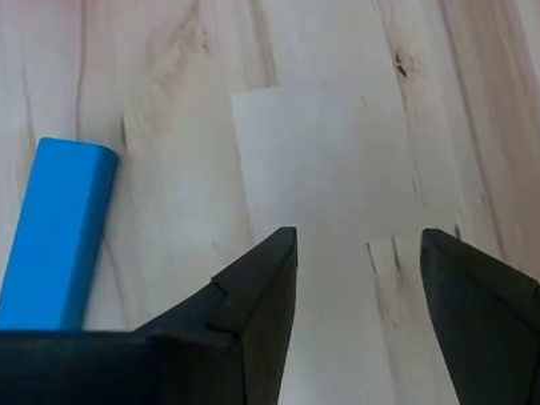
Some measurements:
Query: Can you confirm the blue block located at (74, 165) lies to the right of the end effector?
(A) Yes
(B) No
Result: (B)
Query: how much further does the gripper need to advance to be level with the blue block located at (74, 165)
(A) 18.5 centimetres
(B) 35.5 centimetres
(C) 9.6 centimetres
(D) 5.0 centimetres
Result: (D)
